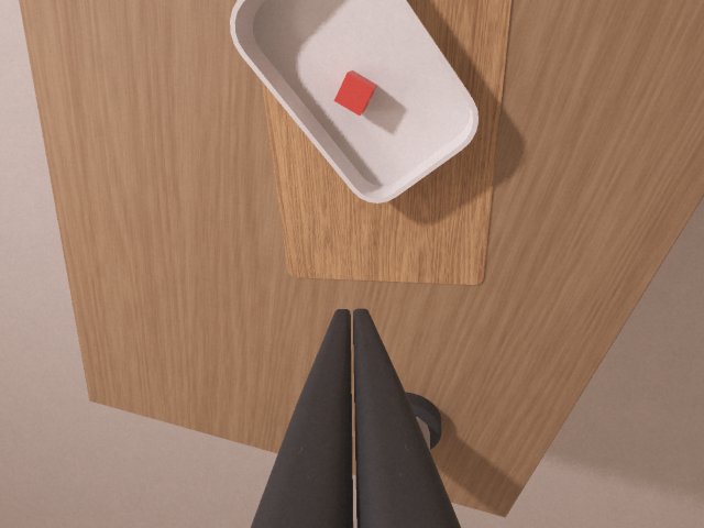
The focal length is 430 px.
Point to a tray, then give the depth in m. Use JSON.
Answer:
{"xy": [382, 53], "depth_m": 0.358}

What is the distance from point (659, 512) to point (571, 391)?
172.4cm

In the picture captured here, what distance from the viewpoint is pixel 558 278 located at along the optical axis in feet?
1.41

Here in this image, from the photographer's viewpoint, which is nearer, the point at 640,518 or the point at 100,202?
the point at 100,202

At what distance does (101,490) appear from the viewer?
7.618 ft

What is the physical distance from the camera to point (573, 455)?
5.305 ft

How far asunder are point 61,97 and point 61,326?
168.5 cm

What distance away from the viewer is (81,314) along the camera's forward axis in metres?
0.57

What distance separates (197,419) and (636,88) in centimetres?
64.8

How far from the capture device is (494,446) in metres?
0.55

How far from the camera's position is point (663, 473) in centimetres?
157.9

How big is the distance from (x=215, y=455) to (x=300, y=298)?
6.007ft

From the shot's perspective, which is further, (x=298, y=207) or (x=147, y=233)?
(x=147, y=233)

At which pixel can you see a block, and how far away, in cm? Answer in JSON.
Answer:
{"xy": [355, 92], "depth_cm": 35.3}

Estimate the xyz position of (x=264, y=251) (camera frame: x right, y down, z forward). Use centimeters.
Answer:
(-9.6, -1.4, 47.4)

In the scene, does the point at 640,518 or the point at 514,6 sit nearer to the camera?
the point at 514,6

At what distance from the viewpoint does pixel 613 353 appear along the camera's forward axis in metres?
1.39

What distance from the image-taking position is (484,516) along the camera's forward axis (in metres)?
1.87

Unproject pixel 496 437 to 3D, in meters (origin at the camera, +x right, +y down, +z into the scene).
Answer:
(0.182, 0.218, 0.541)
